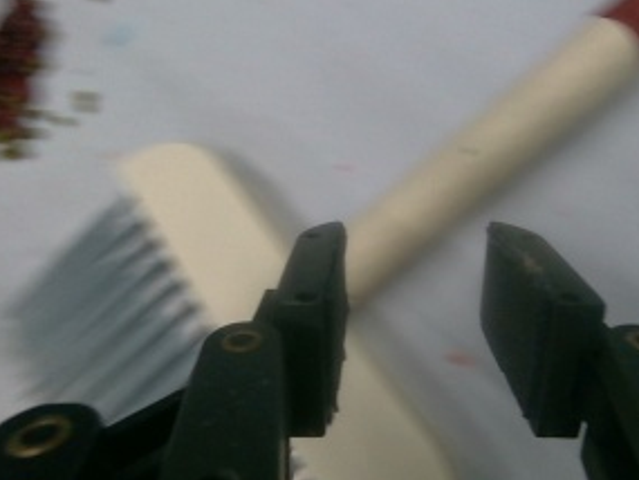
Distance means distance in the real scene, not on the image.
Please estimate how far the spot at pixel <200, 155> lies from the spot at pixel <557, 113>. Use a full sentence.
The estimated distance from the spot at pixel <557, 113> to the spot at pixel <200, 155> is 0.12 m.
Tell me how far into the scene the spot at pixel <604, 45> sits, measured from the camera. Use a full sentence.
The spot at pixel <604, 45> sits 0.14 m from the camera.
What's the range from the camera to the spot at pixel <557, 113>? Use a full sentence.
The camera depth at the spot at pixel <557, 113> is 0.14 m.
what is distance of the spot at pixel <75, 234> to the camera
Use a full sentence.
The spot at pixel <75, 234> appears at a camera distance of 0.19 m.
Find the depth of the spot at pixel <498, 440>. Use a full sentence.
Measured from the camera, the spot at pixel <498, 440> is 0.13 m away.
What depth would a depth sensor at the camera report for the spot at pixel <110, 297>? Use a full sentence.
The spot at pixel <110, 297> appears at a camera distance of 0.18 m.
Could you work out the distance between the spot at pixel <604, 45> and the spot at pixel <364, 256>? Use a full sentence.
The distance separating the spot at pixel <604, 45> and the spot at pixel <364, 256> is roughly 0.10 m.
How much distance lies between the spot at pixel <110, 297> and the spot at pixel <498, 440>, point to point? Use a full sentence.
In the real scene, the spot at pixel <110, 297> and the spot at pixel <498, 440> are separated by 0.14 m, point to point.
